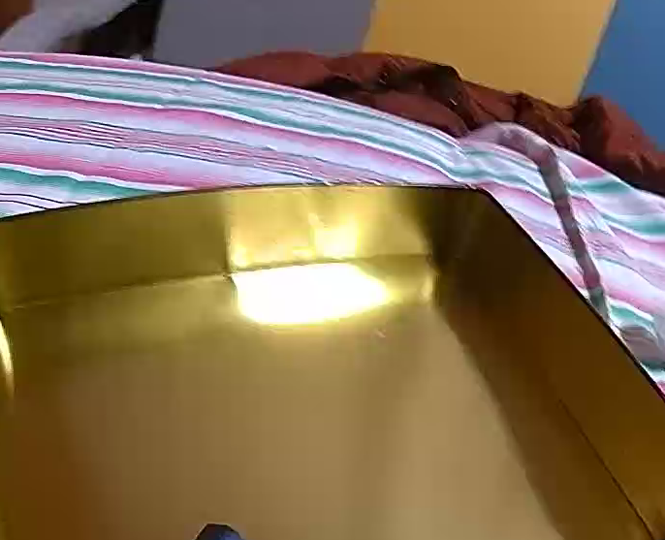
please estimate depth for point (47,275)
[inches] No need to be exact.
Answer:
Roughly 10 in.
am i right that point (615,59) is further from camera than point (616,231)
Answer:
Yes.
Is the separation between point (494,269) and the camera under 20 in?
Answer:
Yes.
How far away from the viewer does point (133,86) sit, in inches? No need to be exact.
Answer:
Roughly 19 in.
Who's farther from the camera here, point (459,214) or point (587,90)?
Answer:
Point (587,90).
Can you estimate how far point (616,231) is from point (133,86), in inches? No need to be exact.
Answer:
Roughly 17 in.
